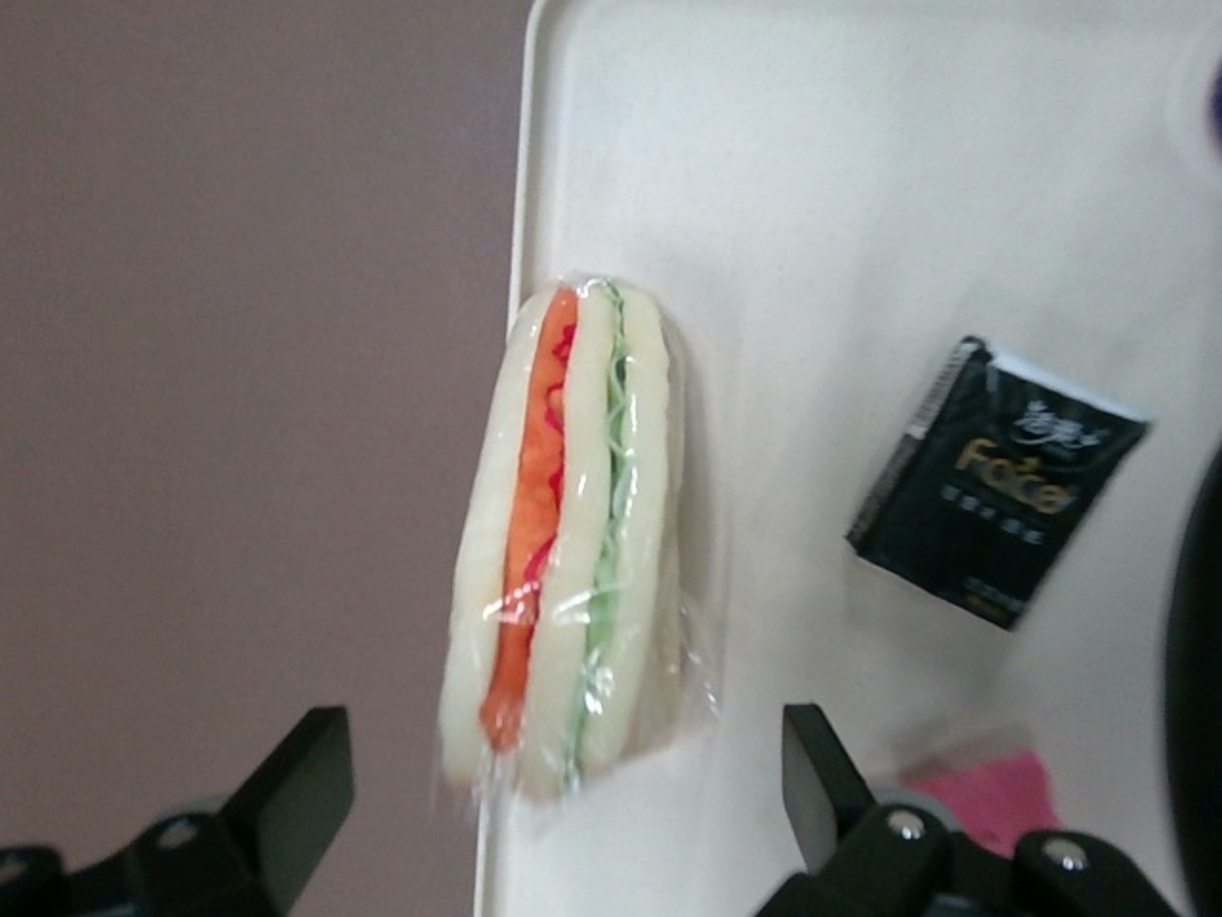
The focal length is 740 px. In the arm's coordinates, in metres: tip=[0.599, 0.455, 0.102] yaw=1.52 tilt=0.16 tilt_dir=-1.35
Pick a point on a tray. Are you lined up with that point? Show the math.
Tray: at (846, 186)
Spot straight below the gripper: (599, 653)
Offset right in the picture ~ 0.066 m
Offset up in the picture ~ 0.123 m
Picture right, in the arm's axes = (cos(yaw), sin(yaw)) = (cos(1.52), sin(1.52)) = (0.051, 0.999)
Picture up, in the arm's axes = (-sin(yaw), cos(yaw)) = (-0.999, 0.051)
Move = offset right * picture right + offset up * picture up = 0.066 * (0.051, 0.999) + 0.123 * (-0.999, 0.051) = (-0.120, 0.072) m
Target = tip + move = (0.599, 0.455) + (-0.120, 0.072) = (0.479, 0.527) m
Length of the move = sqrt((-0.120)**2 + 0.072**2) = 0.140 m
Lined up (within 0.02 m)? 0.140 >= 0.02, so no
